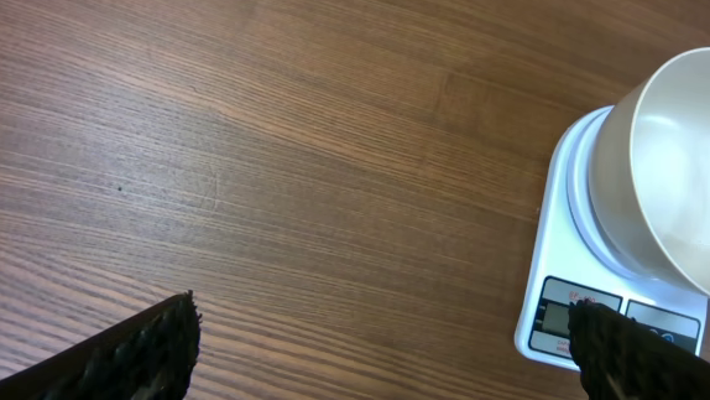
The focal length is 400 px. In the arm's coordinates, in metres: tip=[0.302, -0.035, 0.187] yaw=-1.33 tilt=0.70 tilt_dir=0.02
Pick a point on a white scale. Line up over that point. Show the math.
White scale: pixel (581, 270)
Where the gripper would land: (340, 285)
Gap right in the picture ≈ 0.179 m
Gap up in the picture ≈ 0.012 m
Picture right, in the arm's axes = (cos(yaw), sin(yaw)) = (cos(-1.33), sin(-1.33)) = (0.238, -0.971)
Picture up, in the arm's axes = (-sin(yaw), cos(yaw)) = (0.971, 0.238)
Move = gap right * picture right + gap up * picture up = 0.179 * (0.238, -0.971) + 0.012 * (0.971, 0.238) = (0.054, -0.171) m
New position = tip + move = (0.302, -0.035) + (0.054, -0.171) = (0.356, -0.206) m
Length of the move = sqrt(0.054^2 + (-0.171)^2) = 0.179 m
Lined up before the move (within 0.02 m)? 0.179 >= 0.02, so no
